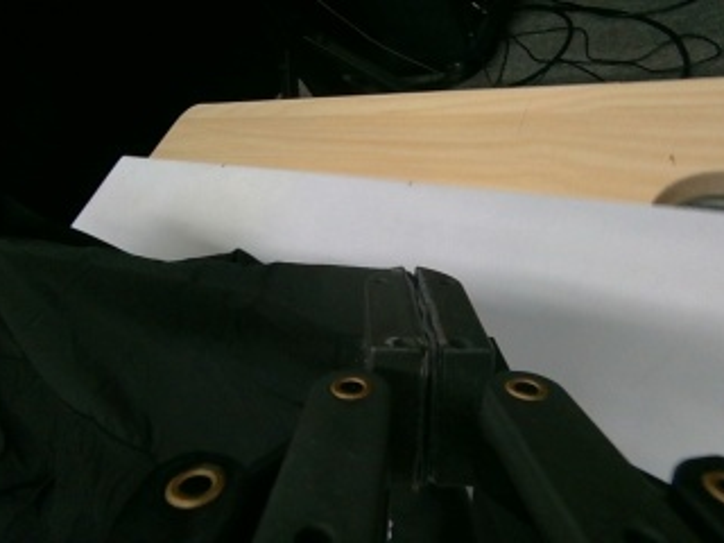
How far does point (345, 222) sit from point (625, 435)?
1: 27.5 centimetres 2: 17.7 centimetres
2

Please tell me the depth of point (240, 204) as seen from the camera.
1: 35.4 centimetres 2: 16.4 centimetres
1

Depth estimate for point (623, 383), please.
1: 132.9 centimetres 2: 34.0 centimetres 3: 17.2 centimetres 4: 67.3 centimetres
3

